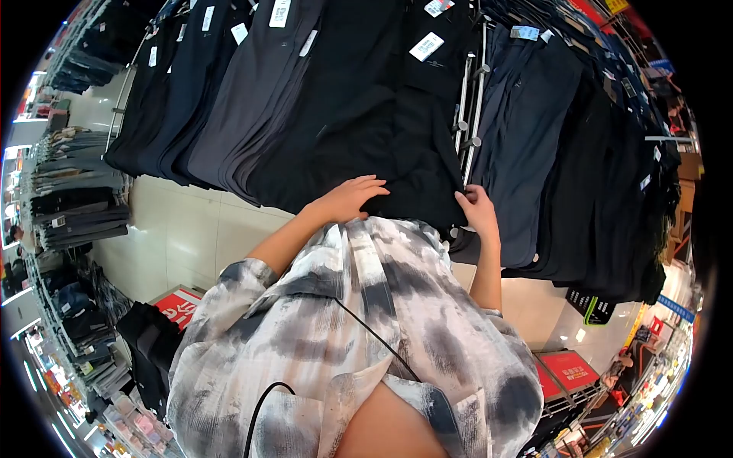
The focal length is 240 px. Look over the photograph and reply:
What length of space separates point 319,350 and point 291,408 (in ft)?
0.221

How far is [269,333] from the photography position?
19.9 cm

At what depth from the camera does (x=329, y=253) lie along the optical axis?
0.316 m

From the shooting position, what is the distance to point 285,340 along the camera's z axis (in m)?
0.188

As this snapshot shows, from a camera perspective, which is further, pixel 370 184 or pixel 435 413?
pixel 370 184

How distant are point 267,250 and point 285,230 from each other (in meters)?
0.048

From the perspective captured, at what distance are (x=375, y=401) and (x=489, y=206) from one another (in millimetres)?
441

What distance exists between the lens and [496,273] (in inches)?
15.87

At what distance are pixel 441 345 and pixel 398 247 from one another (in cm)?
19.0

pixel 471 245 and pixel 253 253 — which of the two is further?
pixel 471 245

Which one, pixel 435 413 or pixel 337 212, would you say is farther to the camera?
pixel 337 212

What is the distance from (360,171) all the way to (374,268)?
0.952ft

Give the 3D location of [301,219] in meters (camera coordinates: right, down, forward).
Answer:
(-0.093, -0.026, 0.411)

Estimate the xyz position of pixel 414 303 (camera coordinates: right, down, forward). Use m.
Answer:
(0.067, 0.076, 0.244)

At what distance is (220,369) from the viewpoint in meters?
0.173

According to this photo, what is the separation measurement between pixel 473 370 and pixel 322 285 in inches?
7.37

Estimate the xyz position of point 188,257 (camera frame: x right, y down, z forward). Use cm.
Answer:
(-135.1, 19.3, 157.0)

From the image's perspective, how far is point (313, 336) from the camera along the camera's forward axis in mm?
195

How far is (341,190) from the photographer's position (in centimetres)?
46.2

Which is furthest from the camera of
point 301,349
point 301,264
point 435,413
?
point 301,264

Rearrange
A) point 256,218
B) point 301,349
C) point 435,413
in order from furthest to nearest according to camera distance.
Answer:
1. point 256,218
2. point 301,349
3. point 435,413

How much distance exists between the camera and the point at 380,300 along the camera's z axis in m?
0.242

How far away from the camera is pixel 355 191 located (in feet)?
1.531
